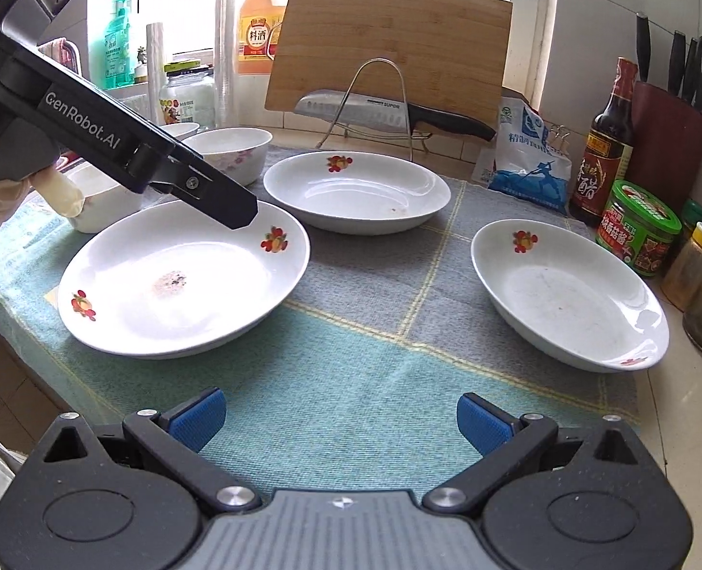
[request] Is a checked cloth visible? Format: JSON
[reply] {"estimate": true}
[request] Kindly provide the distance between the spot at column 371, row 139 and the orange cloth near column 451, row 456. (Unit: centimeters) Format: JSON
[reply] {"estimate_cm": null}
